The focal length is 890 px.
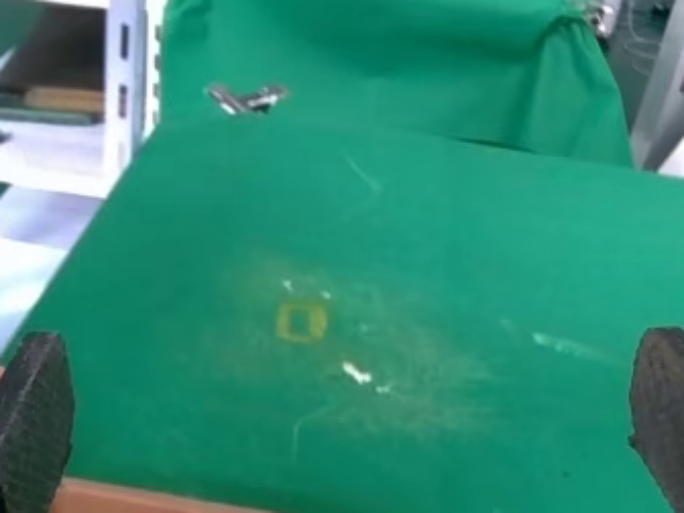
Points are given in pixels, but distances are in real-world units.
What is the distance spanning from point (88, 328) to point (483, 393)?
0.252 metres

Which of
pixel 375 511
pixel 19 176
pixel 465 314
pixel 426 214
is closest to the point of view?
pixel 375 511

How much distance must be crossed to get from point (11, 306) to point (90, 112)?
4.283 feet

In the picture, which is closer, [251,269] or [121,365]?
[121,365]

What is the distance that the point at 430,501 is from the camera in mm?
477

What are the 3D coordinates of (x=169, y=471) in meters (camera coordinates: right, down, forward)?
(-0.093, 0.115, 0.466)

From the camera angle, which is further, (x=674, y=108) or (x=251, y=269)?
(x=674, y=108)

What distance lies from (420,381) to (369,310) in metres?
0.072

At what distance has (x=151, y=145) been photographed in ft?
2.470

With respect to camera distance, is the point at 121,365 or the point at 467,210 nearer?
the point at 121,365

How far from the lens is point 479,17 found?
53.98 inches

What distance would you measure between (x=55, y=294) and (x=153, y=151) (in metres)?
0.207

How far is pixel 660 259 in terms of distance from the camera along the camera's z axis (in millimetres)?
720

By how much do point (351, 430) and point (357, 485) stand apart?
0.138 ft

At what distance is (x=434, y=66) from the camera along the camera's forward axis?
1421mm

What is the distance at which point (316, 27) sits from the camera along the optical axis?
54.79 inches

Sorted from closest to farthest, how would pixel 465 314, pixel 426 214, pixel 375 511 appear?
pixel 375 511, pixel 465 314, pixel 426 214

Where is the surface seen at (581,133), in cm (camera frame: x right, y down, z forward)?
(35.8, -18.5, 137.3)

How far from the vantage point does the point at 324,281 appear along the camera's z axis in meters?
0.631

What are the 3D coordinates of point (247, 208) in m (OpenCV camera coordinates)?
(-0.075, -0.037, 0.694)

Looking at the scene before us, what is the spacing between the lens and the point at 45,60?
2096 mm

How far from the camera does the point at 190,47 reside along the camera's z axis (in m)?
1.424

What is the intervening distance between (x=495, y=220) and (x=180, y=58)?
84.7cm
